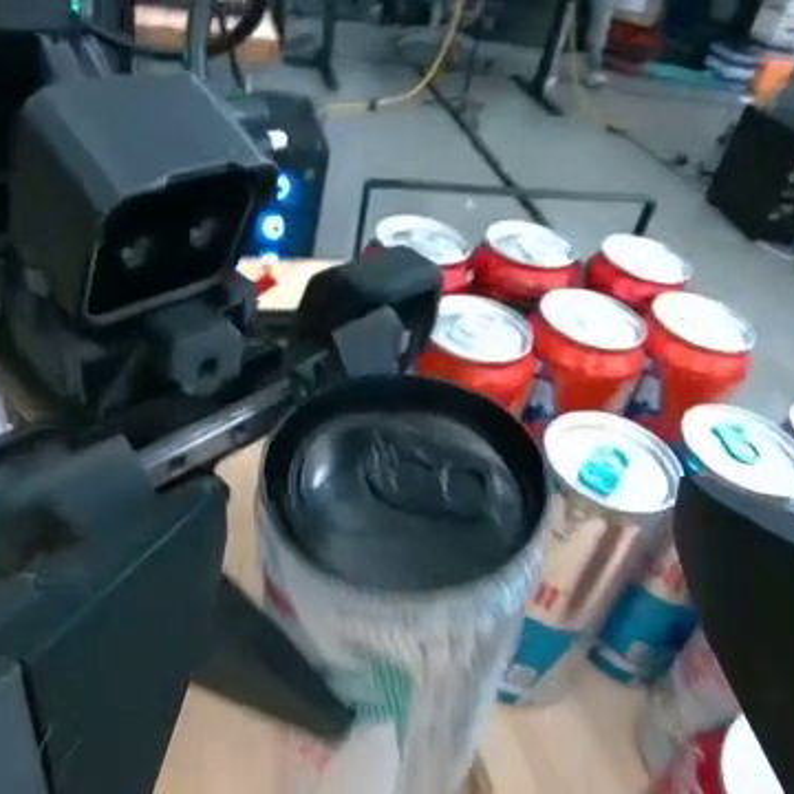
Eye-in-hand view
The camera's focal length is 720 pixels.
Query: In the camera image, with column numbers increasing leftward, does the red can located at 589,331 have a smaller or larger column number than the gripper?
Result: smaller
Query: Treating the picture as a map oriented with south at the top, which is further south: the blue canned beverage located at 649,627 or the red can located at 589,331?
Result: the red can
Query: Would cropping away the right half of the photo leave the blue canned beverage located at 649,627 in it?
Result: no
